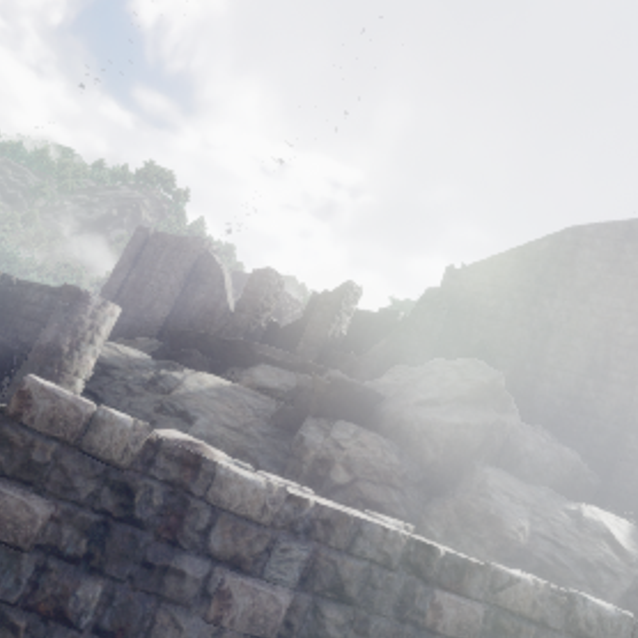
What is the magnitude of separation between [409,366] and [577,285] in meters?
7.55

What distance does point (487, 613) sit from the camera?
7.55m

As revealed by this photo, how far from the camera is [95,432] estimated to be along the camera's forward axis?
6500 mm

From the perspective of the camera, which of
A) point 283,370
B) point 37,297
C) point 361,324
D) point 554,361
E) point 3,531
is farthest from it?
point 361,324

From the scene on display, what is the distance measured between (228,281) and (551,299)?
57.1 feet

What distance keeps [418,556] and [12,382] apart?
17588 mm

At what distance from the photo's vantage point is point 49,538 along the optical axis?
21.0 ft

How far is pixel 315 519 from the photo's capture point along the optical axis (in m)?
7.05

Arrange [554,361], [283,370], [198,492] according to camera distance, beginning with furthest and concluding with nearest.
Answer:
[283,370], [554,361], [198,492]

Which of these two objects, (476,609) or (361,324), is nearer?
(476,609)

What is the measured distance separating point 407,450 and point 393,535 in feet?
48.3

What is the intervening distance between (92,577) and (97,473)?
2.65ft

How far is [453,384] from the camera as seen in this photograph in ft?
77.5

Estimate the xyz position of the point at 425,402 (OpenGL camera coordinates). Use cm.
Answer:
(346, -256, -2331)

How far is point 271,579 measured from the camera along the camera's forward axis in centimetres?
686

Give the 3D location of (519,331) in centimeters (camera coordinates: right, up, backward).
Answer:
(815, -46, -2907)

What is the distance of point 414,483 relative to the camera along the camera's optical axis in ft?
68.5

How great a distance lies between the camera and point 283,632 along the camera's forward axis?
6891 millimetres

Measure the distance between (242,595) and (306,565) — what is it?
617 mm

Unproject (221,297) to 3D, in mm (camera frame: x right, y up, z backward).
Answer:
(-4796, 1239, -38257)

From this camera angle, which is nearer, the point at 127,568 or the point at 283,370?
the point at 127,568

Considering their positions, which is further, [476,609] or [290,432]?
[290,432]

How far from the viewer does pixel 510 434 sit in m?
21.8
